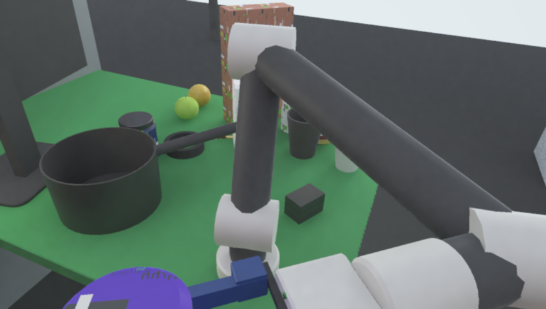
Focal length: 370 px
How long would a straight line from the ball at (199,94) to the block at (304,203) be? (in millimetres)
548
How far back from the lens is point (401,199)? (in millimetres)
359
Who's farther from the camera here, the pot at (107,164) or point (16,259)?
point (16,259)
